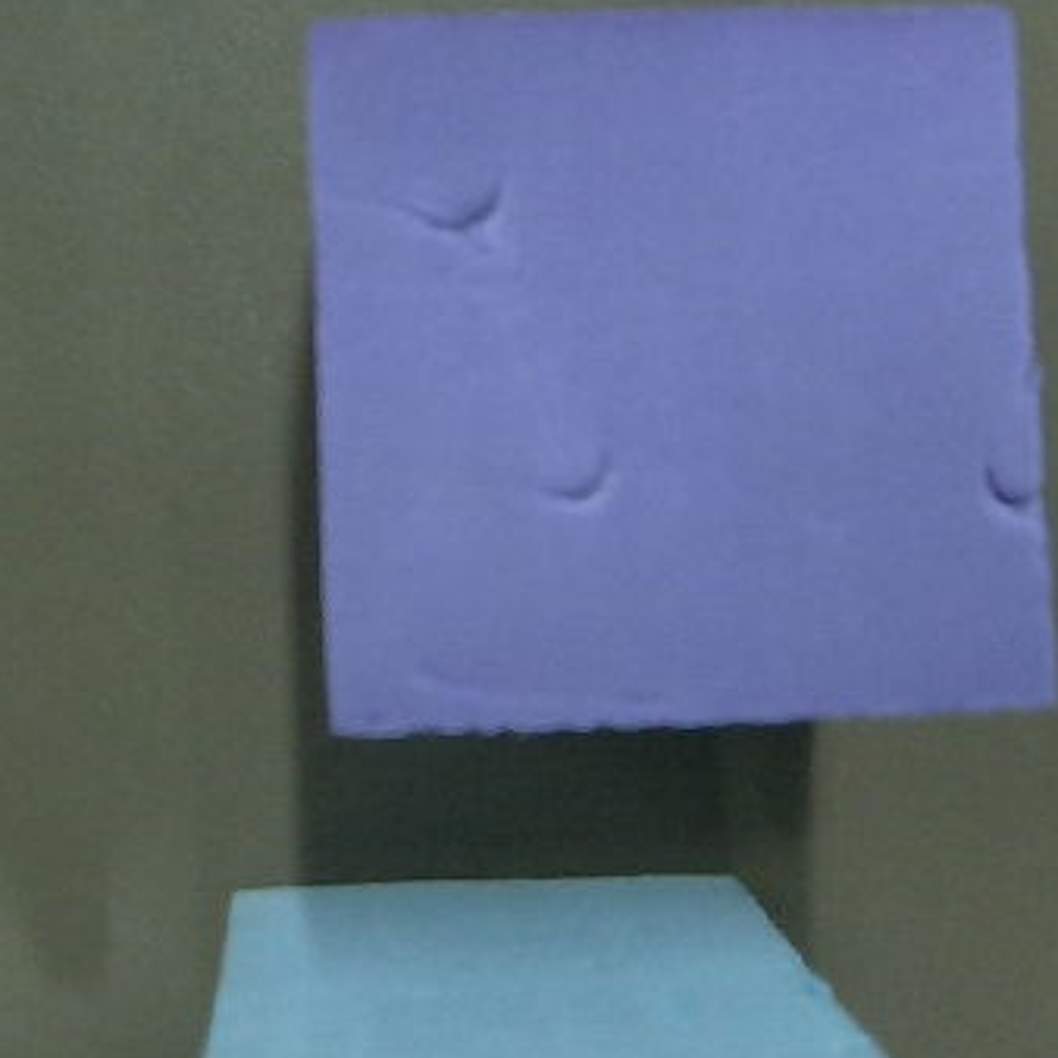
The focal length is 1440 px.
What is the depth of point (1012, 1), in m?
0.185
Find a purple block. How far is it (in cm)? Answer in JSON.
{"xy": [683, 386], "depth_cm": 12.1}
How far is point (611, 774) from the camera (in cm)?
17.9
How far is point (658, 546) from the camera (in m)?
0.120
